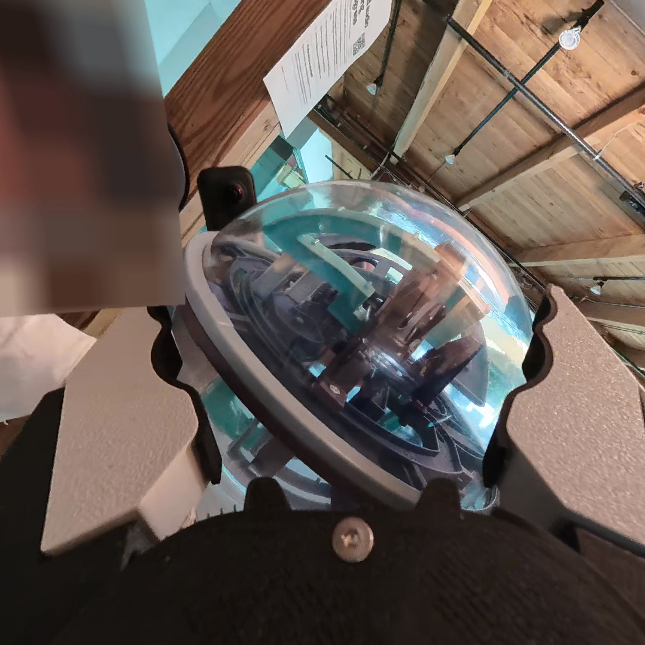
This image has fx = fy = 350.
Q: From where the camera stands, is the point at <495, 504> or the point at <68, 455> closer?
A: The point at <68, 455>.
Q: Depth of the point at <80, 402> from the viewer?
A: ~8.1 cm.
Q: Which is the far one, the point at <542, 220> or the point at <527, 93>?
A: The point at <542, 220>.
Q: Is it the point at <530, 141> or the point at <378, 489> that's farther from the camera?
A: The point at <530, 141>.
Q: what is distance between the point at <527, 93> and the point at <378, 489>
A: ~288.3 cm.
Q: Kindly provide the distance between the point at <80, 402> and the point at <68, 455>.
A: ~1.4 cm.
